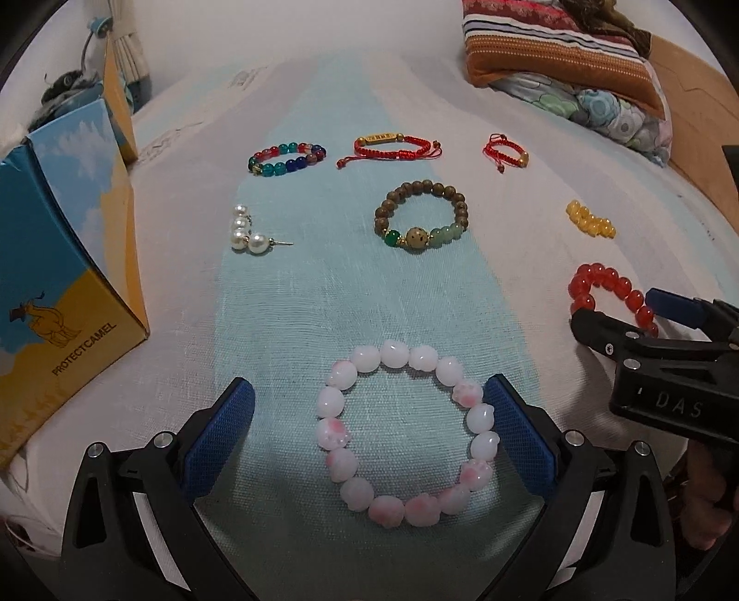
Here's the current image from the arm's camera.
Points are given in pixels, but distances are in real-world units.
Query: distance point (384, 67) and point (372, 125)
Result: Estimated: 0.647 m.
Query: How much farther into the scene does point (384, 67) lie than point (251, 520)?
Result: 0.578 m, approximately.
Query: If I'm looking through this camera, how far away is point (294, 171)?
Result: About 0.200 m.
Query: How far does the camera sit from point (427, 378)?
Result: 0.107 m or so.
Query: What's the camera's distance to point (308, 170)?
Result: Approximately 0.200 m.
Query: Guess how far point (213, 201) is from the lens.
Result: Looks like 0.180 m.
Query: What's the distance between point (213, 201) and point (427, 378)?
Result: Roughly 0.188 m.
